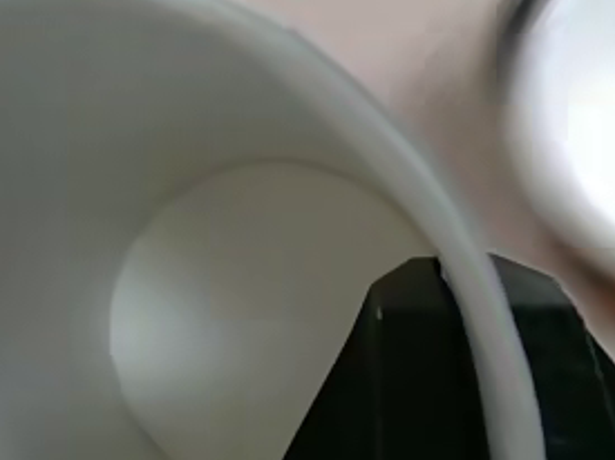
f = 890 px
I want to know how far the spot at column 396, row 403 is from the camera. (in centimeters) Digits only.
6.5
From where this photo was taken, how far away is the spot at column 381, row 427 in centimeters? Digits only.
6.4
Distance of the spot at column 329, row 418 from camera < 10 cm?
yes
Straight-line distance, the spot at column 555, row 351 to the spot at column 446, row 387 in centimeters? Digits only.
0.9
